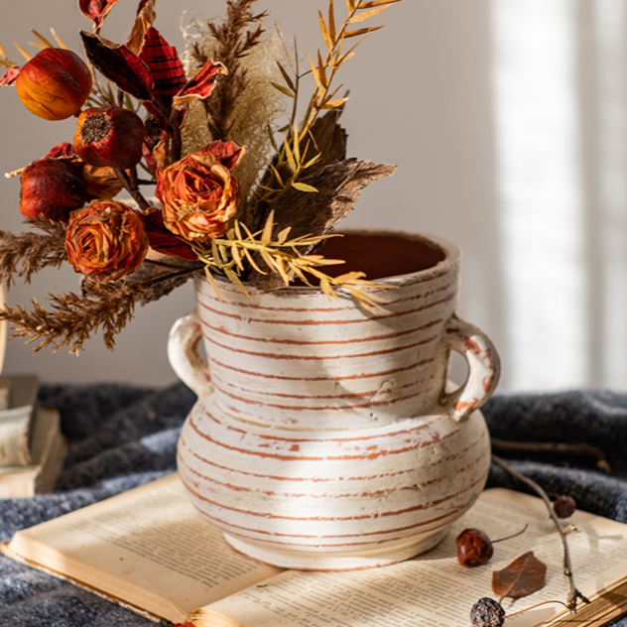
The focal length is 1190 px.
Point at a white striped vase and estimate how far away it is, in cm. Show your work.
Pixel: (335, 413)
Edge pixels: (219, 526), (457, 288)
Size in the image = sqrt((457 - 219)**2 + (526 - 288)**2) = 337 px
Actual size ~ 17.3 cm
Distance from the camera = focal length * actual size / size in the image = 1190 * 17.3 / 337 = 61.1 cm
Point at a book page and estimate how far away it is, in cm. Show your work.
Pixel: (144, 551)
Edge pixels: (17, 533), (277, 572)
Size in the image = sqrt((277 - 17)**2 + (572 - 533)**2) = 263 px
Actual size ~ 14.9 cm
Distance from the camera = focal length * actual size / size in the image = 1190 * 14.9 / 263 = 67.4 cm
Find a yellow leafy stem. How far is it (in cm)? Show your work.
Pixel: (282, 261)
Edge pixels: (192, 245), (385, 287)
Size in the image = sqrt((385 - 192)**2 + (287 - 245)**2) = 198 px
Actual size ~ 9.1 cm
Distance from the camera = focal length * actual size / size in the image = 1190 * 9.1 / 198 = 54.7 cm
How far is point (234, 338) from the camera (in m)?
0.614
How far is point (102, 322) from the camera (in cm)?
56.4
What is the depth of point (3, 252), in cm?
56.3
